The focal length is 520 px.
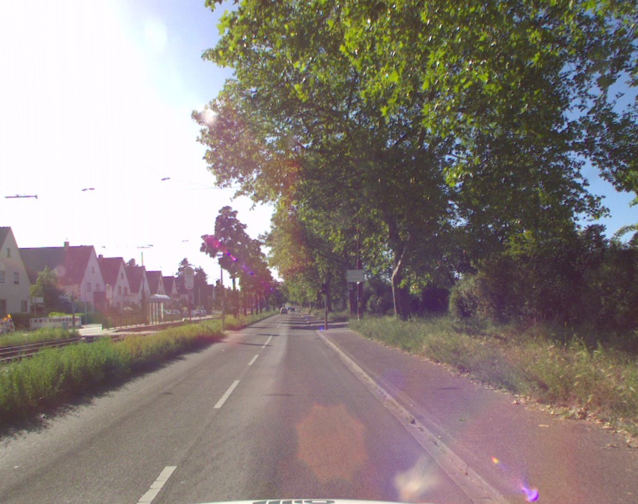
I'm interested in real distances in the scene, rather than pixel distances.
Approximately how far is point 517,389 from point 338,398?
2.76 meters

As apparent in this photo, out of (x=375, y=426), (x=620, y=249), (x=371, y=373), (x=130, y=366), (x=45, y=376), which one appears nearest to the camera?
(x=375, y=426)

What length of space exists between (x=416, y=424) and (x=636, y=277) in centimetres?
1289

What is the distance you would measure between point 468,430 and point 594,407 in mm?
1560

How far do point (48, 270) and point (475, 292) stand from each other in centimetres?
5959

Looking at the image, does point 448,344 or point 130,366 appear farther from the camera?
point 130,366

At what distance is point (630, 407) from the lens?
18.7ft

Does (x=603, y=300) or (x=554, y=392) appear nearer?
(x=554, y=392)

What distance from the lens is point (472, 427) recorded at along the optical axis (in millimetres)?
5871

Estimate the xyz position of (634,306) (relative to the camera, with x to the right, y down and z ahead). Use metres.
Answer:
(9.10, 1.62, 15.59)

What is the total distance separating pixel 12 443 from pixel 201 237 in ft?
136

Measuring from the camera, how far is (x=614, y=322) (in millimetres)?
16302

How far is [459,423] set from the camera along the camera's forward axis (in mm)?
6225

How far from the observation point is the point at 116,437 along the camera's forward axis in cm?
588

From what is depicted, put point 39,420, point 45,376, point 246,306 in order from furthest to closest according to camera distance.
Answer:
point 246,306
point 45,376
point 39,420

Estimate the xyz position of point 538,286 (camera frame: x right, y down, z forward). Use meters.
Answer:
(9.18, 1.52, 22.43)

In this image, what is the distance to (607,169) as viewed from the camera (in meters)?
20.4

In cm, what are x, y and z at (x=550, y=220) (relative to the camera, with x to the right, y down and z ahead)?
(800, -100, 1884)

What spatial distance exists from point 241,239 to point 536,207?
33.2 meters

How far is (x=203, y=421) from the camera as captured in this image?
671 centimetres

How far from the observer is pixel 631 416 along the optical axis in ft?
18.5

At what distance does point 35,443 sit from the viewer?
18.5 feet

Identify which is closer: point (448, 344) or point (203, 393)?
point (203, 393)
